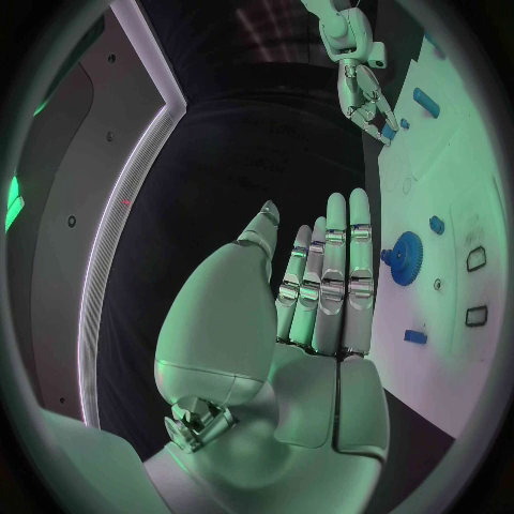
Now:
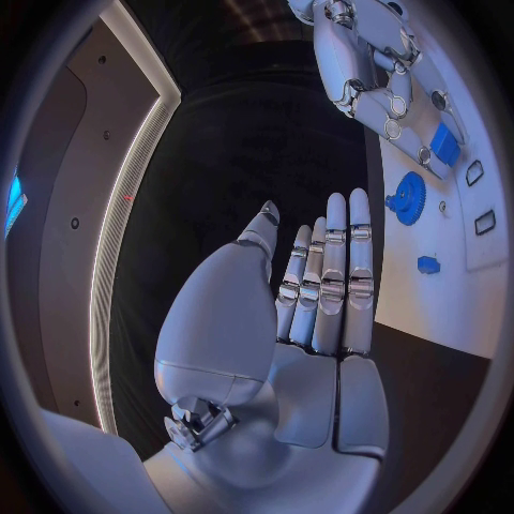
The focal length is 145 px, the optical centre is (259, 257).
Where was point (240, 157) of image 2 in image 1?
[240, 177]
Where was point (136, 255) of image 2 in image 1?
[131, 261]
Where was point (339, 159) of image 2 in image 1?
[339, 186]
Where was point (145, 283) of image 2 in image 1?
[138, 291]
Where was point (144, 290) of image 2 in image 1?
[136, 298]
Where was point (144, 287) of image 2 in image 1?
[136, 295]
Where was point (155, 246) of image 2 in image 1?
[150, 256]
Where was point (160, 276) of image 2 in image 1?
[153, 287]
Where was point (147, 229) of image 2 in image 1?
[143, 237]
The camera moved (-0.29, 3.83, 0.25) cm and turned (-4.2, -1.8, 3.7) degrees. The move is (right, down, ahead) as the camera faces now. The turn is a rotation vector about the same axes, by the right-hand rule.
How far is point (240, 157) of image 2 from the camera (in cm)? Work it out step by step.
Match in image 1: (240, 177)
Lens distortion: too large to triangulate
Depth: about 75.4 cm
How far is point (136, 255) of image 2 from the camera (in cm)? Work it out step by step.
Match in image 1: (131, 261)
Lens distortion: too large to triangulate
Depth: about 87.5 cm
